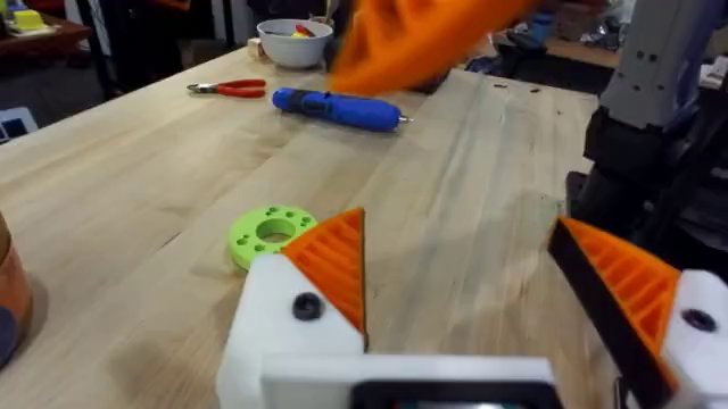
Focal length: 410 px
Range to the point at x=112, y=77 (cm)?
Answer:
About 239.3 centimetres
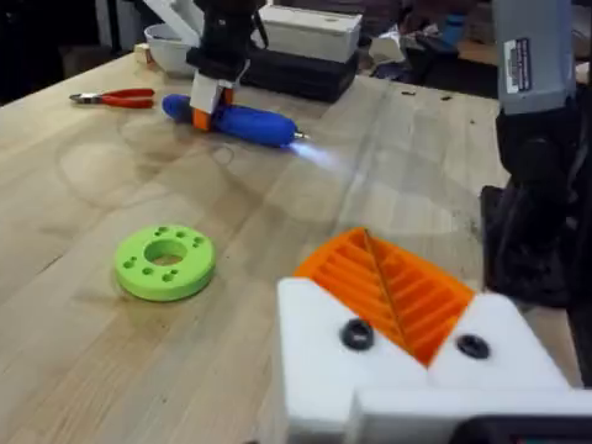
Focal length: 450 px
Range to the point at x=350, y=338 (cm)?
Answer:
About 10.7 centimetres
